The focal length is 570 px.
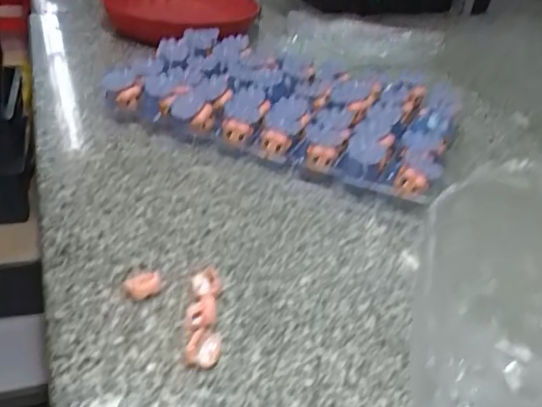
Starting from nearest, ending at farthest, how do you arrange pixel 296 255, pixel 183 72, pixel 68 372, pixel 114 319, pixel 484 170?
pixel 484 170
pixel 68 372
pixel 114 319
pixel 296 255
pixel 183 72

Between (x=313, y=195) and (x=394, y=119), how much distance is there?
0.141 meters

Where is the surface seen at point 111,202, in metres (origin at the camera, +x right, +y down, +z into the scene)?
(-0.145, -0.001, 0.518)

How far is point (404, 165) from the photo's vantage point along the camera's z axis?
0.545 m

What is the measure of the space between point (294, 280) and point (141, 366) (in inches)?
5.51

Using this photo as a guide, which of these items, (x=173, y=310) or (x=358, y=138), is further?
(x=358, y=138)

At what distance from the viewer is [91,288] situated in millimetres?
423

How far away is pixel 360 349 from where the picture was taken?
40.2cm

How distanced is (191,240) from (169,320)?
0.095 metres

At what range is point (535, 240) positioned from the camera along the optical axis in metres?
0.331

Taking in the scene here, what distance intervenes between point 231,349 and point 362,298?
116mm

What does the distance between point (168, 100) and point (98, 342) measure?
31.0 cm

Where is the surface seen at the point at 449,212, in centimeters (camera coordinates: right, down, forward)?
(10.6, 0.5, 33.6)

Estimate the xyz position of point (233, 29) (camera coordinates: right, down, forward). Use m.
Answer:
(-0.053, -0.248, 0.810)

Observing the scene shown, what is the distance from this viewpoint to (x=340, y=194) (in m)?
0.559

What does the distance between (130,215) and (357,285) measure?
0.207 m

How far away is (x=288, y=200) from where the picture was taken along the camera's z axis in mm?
550

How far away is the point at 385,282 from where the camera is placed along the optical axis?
1.513 ft

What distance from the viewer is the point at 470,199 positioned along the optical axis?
1.076 feet

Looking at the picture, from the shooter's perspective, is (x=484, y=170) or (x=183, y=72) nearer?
(x=484, y=170)

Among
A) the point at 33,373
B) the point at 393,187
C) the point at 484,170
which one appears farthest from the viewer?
the point at 33,373

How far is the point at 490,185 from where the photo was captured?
0.318 m

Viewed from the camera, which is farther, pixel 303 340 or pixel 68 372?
pixel 303 340
